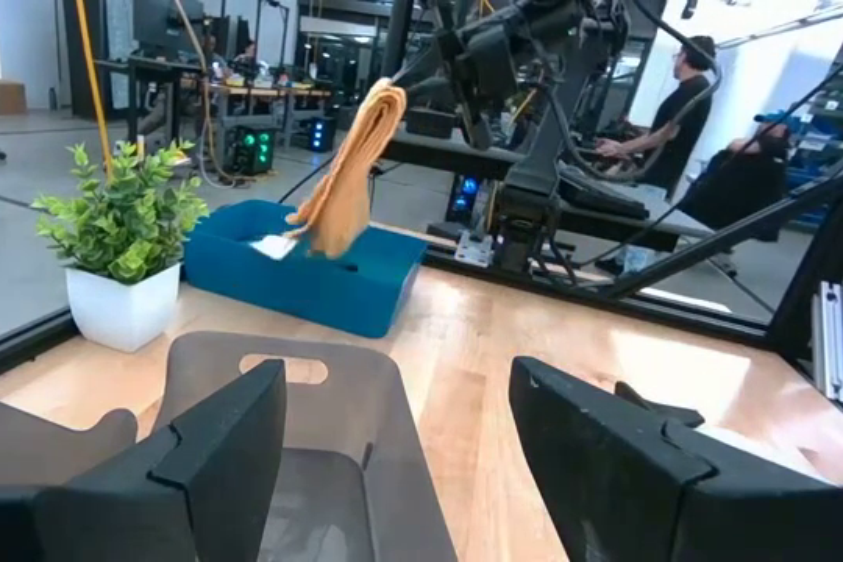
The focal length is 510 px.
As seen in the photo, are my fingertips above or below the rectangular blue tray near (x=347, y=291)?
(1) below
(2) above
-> 1
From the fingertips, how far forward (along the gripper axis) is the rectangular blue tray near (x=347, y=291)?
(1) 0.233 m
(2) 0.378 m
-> 2
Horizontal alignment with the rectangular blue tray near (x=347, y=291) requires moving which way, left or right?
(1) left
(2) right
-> 1
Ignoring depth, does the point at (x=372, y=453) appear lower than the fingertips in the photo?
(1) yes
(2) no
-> 1
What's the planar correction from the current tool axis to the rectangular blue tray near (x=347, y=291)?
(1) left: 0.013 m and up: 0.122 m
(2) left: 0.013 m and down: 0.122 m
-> 2
